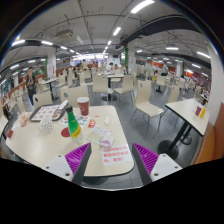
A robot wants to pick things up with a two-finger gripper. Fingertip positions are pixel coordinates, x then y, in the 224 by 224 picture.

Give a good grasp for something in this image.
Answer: [[101, 140], [114, 144]]

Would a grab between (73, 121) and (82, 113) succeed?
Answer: No

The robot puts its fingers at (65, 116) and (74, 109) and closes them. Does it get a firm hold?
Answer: Yes

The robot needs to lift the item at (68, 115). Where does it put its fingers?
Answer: [[64, 112], [75, 114]]

